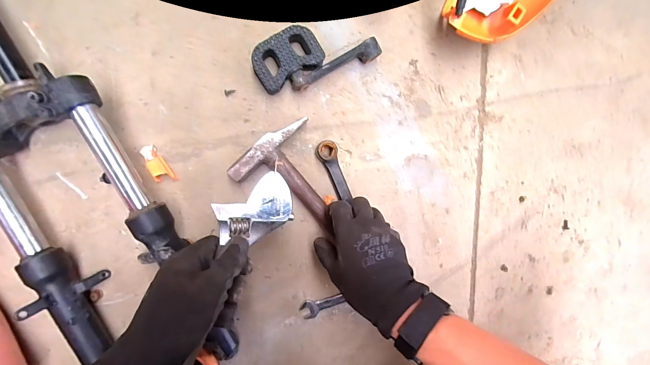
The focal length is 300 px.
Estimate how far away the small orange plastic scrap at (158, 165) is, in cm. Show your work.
Endpoints: (151, 144), (176, 180)
Physical span ~ 5.6 cm
Span in the image = sqrt((176 - 151)**2 + (180 - 144)**2) = 44 px
Distance from the camera = focal length * physical span / span in the image = 300 * 5.6 / 44 = 38.2 cm
